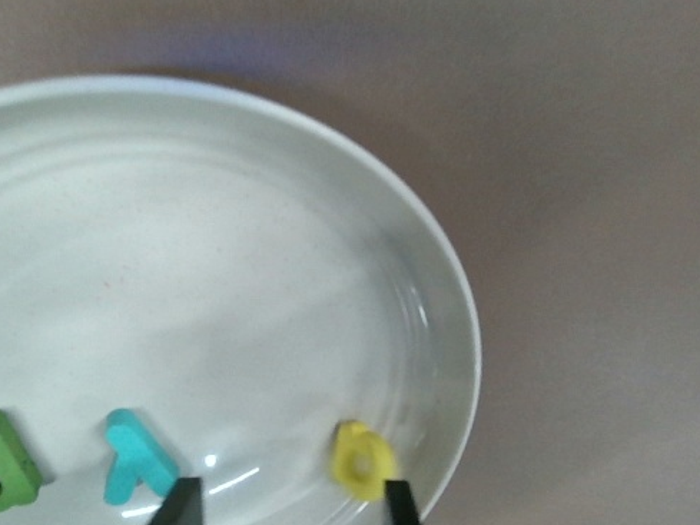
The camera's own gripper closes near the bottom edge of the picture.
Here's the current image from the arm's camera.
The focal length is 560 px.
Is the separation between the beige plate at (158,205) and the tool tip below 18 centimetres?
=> Yes
